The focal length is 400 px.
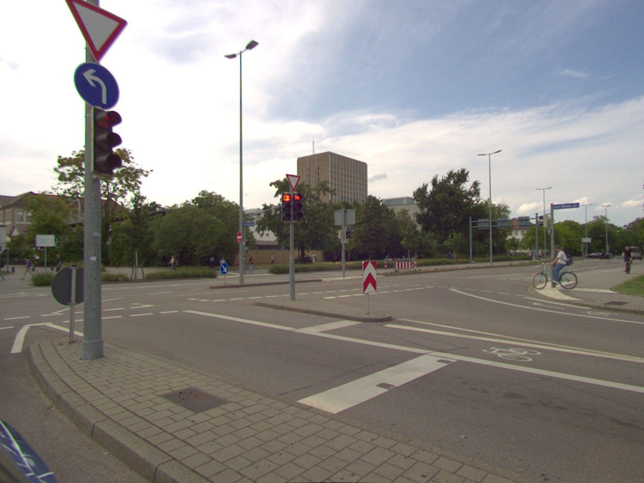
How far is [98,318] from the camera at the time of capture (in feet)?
32.0

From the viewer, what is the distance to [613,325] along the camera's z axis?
910 cm

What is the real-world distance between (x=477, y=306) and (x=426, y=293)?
10.6 feet

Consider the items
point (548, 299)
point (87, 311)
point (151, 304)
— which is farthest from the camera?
point (548, 299)

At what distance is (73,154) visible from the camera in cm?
5808

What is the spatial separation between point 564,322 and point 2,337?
11.9m

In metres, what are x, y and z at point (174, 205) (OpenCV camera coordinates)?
(-15.08, -3.55, 41.33)

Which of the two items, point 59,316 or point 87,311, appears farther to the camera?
point 87,311

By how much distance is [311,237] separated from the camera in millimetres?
50391

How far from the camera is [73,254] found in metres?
56.7

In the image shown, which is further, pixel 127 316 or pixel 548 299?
pixel 548 299

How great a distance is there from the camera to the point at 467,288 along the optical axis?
1733 centimetres

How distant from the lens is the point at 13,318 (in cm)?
1057

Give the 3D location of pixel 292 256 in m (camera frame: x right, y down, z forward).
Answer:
(-4.84, 2.36, 67.45)

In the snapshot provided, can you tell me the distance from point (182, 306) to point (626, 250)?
25825 millimetres

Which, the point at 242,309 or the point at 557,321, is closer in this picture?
the point at 557,321

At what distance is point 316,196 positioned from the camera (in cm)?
5561

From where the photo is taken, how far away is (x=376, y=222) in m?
67.5

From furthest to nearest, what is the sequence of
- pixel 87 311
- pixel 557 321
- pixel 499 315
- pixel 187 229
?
pixel 187 229, pixel 87 311, pixel 499 315, pixel 557 321

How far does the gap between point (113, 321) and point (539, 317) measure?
10.5 metres

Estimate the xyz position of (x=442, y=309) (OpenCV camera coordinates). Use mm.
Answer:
(3536, 1933, 11645)

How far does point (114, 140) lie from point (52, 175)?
6146 centimetres

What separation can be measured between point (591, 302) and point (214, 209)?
34.8 metres
